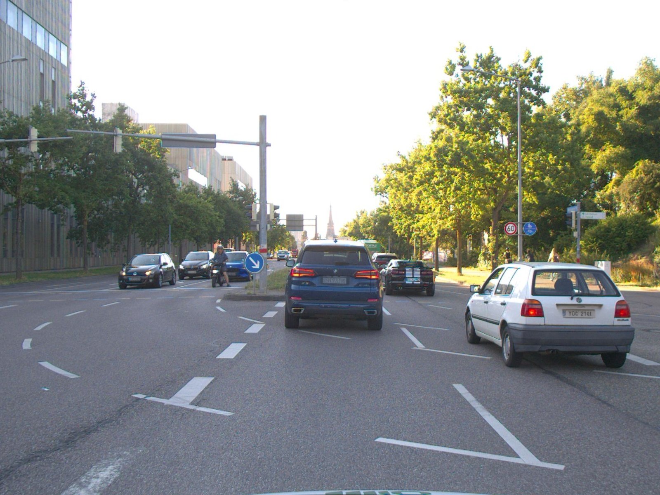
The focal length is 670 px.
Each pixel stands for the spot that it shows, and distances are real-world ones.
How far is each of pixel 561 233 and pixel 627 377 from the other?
40.3 m

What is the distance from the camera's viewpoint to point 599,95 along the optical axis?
4899cm

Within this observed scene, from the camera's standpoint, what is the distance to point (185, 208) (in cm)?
7445

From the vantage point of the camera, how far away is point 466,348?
10.9 m

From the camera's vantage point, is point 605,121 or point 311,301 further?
point 605,121

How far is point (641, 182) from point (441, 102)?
1396 cm

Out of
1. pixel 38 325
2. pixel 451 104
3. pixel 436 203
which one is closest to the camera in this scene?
pixel 38 325

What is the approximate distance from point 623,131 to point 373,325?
4156 centimetres

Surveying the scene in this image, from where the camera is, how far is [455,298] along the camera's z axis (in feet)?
80.3

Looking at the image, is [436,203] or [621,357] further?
[436,203]

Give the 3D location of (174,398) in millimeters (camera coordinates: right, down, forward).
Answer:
(-1654, 1524, 7114)

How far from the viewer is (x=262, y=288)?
24345mm

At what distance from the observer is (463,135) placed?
1479 inches

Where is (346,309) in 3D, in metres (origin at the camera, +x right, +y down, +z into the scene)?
(0.30, 1.08, 12.14)

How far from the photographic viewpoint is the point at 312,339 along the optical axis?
38.6 ft

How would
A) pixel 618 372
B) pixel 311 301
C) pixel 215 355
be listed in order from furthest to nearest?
1. pixel 311 301
2. pixel 215 355
3. pixel 618 372

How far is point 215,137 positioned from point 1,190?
21478 mm

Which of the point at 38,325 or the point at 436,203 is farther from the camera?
the point at 436,203

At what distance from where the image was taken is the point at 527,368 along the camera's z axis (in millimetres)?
8722

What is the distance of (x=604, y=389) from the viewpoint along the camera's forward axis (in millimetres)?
7617

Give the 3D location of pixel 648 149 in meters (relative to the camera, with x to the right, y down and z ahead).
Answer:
(23.09, -6.79, 47.88)

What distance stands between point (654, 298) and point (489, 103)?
17.0 m

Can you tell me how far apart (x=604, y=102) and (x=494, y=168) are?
19038 millimetres
